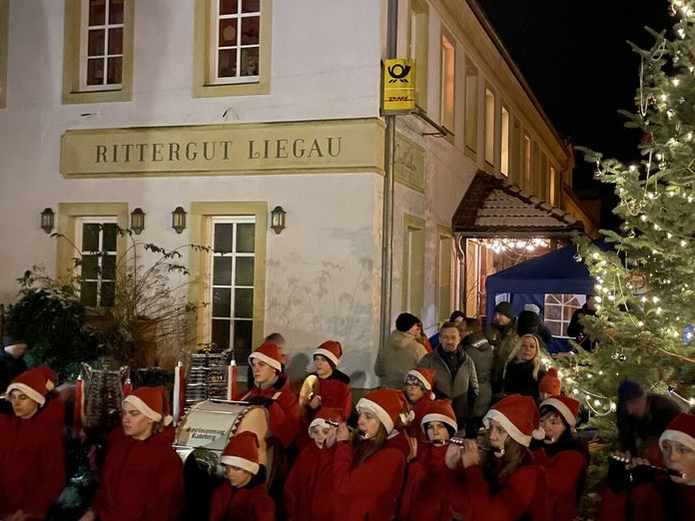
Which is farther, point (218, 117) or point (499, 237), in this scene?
point (499, 237)

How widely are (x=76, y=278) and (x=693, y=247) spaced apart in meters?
8.74

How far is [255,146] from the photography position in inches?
451

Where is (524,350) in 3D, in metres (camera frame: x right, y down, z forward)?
(1.83, 0.93, 7.89)

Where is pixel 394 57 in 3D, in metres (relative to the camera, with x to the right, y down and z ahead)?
(0.68, -2.90, 10.97)

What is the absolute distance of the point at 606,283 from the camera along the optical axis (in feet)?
24.8

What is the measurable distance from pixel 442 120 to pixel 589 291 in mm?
4664

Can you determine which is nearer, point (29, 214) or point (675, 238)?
point (675, 238)

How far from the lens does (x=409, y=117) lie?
12.3m

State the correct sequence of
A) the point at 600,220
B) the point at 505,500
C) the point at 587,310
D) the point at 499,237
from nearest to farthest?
the point at 505,500 < the point at 587,310 < the point at 499,237 < the point at 600,220

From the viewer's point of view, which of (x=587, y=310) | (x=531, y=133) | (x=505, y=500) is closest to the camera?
(x=505, y=500)

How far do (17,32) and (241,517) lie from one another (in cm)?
1095

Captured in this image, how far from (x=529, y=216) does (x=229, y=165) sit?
20.4ft

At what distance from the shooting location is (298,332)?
11225 mm

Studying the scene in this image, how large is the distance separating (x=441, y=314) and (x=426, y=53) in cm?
511

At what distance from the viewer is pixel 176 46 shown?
11.9 metres

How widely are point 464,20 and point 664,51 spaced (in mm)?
9210

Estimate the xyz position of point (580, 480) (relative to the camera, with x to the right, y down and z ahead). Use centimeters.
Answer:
(151, 143, 495)

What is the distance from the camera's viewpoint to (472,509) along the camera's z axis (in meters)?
4.27

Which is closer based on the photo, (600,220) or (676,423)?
(676,423)

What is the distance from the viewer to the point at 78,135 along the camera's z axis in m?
12.4

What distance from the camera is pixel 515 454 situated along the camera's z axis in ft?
14.4

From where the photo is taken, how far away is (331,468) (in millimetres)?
4960
